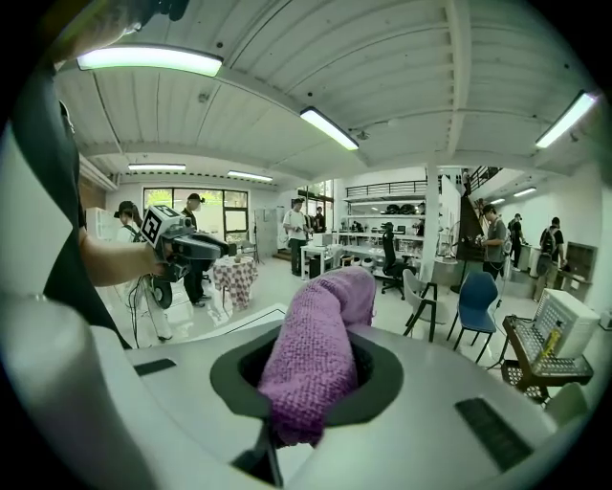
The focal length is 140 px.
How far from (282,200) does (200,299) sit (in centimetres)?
519.0

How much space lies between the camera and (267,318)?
2.287 ft

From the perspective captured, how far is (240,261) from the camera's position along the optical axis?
6.880ft

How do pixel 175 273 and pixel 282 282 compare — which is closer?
pixel 175 273

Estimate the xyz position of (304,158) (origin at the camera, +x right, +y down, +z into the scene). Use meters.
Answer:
(-0.090, -2.343, 3.387)

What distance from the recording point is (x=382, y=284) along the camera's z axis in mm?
2946

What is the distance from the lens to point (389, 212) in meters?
2.849

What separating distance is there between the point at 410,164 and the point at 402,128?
113.5cm

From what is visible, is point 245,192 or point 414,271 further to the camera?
point 245,192

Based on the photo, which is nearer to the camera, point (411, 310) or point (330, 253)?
point (411, 310)

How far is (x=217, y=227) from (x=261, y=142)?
3.565 metres

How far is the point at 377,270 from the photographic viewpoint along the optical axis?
128.07 inches

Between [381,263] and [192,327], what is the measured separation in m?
4.033

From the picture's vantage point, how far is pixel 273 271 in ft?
13.312

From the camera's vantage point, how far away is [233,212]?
5.178 m

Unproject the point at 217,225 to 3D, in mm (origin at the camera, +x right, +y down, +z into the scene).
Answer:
(-3322, -862, 4774)

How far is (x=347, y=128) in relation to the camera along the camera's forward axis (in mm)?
2106

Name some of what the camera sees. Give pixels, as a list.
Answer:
- cloth [320,349]
